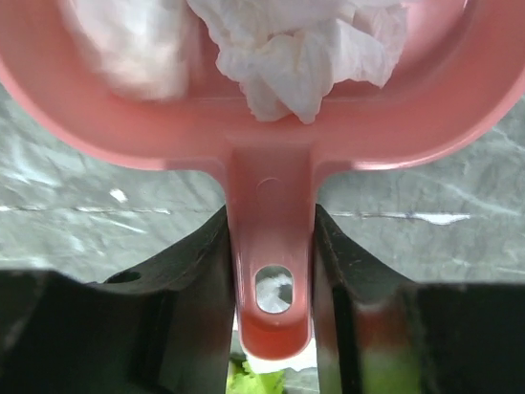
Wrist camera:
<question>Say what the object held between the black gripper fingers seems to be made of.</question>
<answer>Pink plastic</answer>
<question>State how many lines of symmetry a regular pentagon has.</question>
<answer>A regular pentagon has five lines of symmetry.</answer>
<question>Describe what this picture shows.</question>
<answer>A black gripper holds the handle of a pink, dustpan-like scoop containing crumpled white material, above a grey, marked surface with something yellow-green near the bottom edge.</answer>
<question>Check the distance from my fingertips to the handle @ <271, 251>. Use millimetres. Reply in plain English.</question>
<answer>Roughly 28 mm.</answer>
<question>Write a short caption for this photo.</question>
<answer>Gripper holding a pink dustpan-like scoop</answer>
